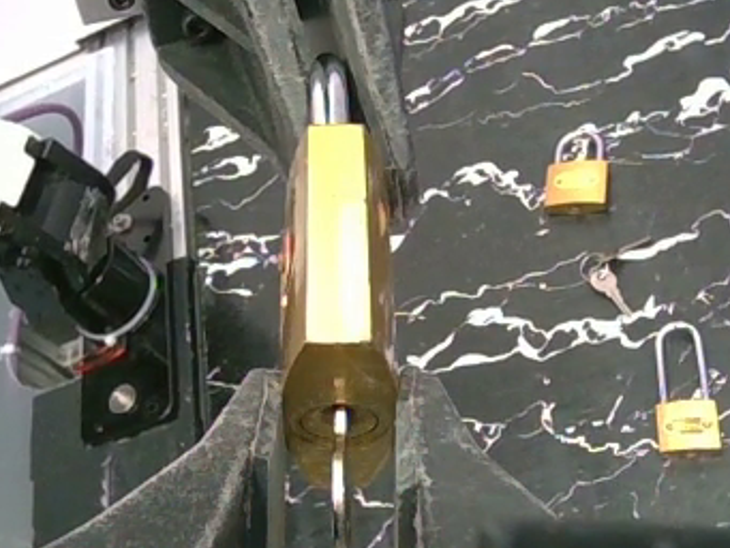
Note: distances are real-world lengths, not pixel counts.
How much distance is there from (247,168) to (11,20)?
295 millimetres

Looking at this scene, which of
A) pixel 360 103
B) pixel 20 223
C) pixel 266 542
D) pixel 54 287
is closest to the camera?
pixel 266 542

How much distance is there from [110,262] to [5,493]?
0.173 metres

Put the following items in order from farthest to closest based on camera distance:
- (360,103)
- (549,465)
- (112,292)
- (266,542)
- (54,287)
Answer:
1. (112,292)
2. (54,287)
3. (549,465)
4. (360,103)
5. (266,542)

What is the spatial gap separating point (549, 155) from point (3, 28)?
1.688ft

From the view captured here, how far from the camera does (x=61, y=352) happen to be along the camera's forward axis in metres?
0.665

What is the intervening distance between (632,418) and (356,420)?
0.384 meters

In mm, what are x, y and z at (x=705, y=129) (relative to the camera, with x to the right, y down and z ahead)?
(205, -87, 553)

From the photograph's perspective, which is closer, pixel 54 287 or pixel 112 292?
pixel 54 287

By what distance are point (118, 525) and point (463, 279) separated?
487 mm

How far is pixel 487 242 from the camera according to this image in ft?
1.877

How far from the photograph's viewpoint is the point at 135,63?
810 mm

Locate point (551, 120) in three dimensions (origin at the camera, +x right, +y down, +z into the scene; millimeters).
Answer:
(121, -99, 600)

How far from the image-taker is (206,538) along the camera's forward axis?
83 mm

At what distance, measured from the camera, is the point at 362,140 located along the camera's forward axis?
14.7 centimetres

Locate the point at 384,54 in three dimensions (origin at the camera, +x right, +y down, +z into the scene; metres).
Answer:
(0.004, -0.039, 0.164)

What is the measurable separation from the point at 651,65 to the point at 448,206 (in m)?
0.159

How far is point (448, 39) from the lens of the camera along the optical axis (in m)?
0.675

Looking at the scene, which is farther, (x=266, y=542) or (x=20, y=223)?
(x=20, y=223)

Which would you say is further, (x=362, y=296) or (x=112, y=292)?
(x=112, y=292)

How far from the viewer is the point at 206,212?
2.238ft

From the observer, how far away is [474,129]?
0.624 metres

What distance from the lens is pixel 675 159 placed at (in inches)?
21.66
